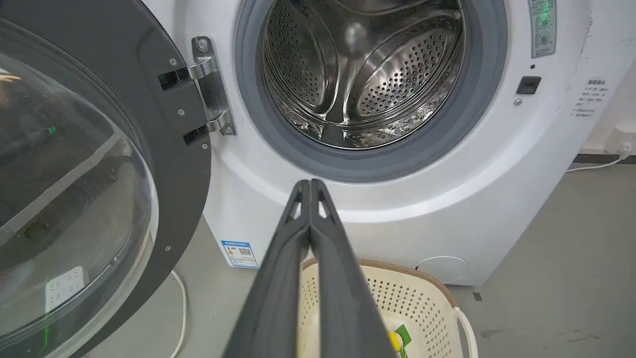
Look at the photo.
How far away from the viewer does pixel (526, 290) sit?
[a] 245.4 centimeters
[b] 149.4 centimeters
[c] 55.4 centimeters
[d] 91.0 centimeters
c

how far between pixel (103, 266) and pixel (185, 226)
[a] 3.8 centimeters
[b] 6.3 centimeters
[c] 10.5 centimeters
c

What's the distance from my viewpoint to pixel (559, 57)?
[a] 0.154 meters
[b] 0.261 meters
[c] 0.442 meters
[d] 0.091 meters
b

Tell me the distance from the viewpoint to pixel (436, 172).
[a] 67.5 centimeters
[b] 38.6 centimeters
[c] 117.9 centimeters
b

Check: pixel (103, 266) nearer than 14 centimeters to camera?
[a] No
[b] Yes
a

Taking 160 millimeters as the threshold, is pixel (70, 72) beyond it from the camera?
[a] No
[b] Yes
b

